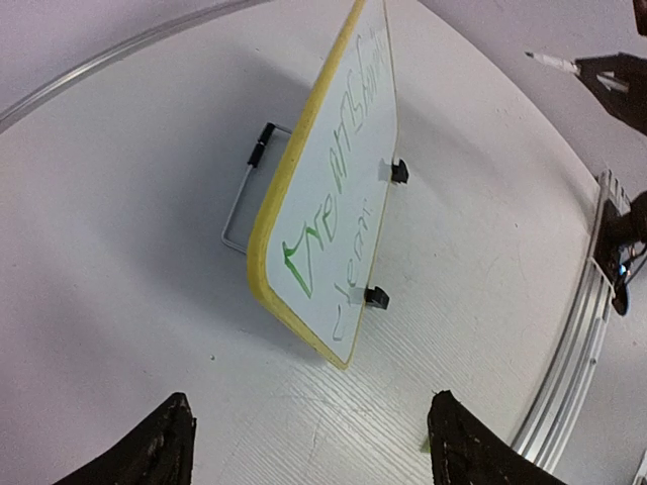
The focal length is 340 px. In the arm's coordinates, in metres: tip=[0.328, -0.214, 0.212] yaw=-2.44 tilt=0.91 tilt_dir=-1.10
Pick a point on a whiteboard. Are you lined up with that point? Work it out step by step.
Whiteboard: at (313, 241)
Going straight down, the gripper lands at: (249, 391)
Error right in the image ~ 0.012 m
Error up in the image ~ 0.074 m
Image right, in the arm's axes = (cos(yaw), sin(yaw)) = (cos(-2.44), sin(-2.44)) = (-0.764, -0.645)
Image up, in the arm's axes = (-sin(yaw), cos(yaw)) = (0.645, -0.764)
Move = error right * image right + error up * image up = 0.012 * (-0.764, -0.645) + 0.074 * (0.645, -0.764) = (0.039, -0.064) m
Target = tip + move = (0.328, -0.214) + (0.039, -0.064) = (0.367, -0.278) m
Length of the move = sqrt(0.039**2 + (-0.064)**2) = 0.075 m
Lined up (within 0.02 m)? 0.075 >= 0.02, so no
